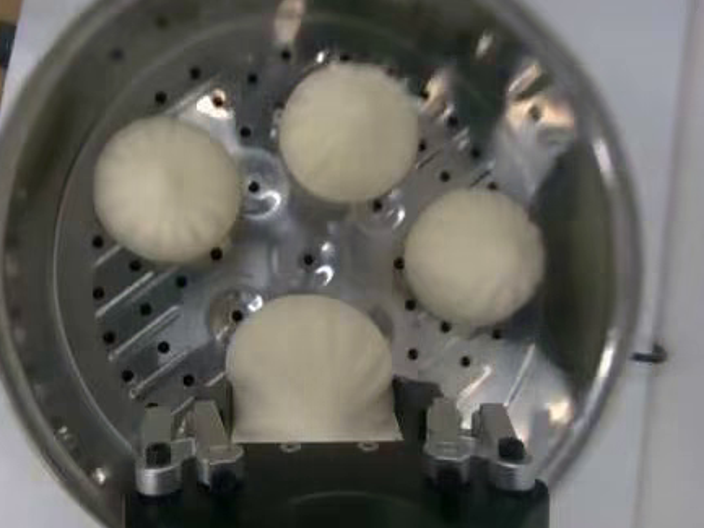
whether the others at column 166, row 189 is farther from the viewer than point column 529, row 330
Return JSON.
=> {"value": false}
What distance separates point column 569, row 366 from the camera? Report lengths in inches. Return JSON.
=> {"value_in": 10.9}
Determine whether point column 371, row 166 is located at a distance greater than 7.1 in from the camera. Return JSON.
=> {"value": true}
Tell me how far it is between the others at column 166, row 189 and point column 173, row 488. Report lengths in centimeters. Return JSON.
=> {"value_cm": 14.9}
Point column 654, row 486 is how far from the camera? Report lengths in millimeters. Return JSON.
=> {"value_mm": 463}
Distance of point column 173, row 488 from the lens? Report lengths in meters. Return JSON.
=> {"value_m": 0.140}
